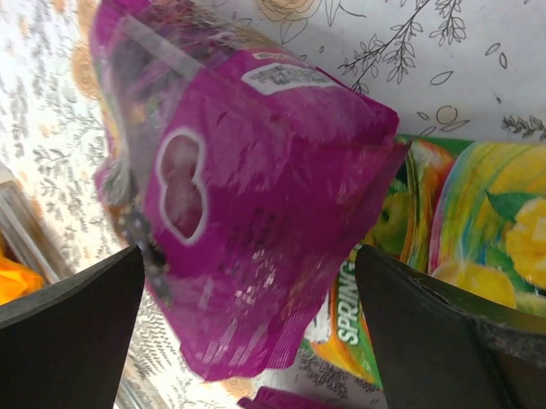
Does the photo show a purple bag?
Yep
Which is closest to the camera between the surface at <478, 383> and the surface at <373, 19>?
The surface at <478, 383>
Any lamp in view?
Nope
